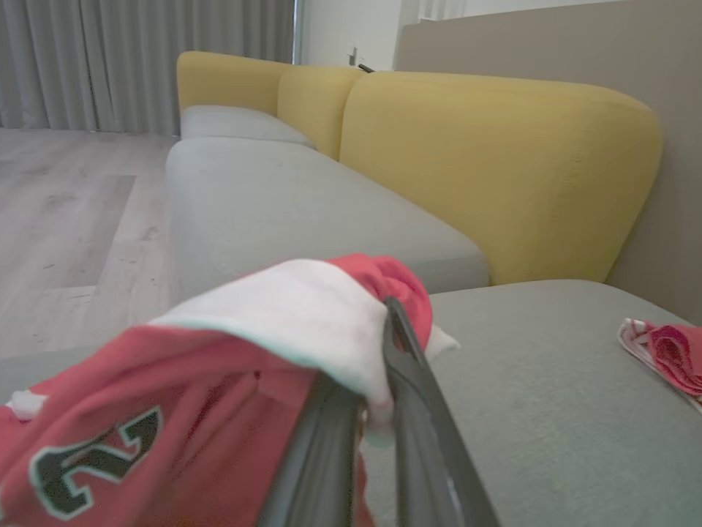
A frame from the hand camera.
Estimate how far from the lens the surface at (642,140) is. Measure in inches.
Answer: I'd estimate 26.0in.
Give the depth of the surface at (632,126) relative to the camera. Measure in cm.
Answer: About 64.0cm.
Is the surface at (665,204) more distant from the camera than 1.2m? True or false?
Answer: false
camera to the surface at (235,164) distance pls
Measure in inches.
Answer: 39.6in.
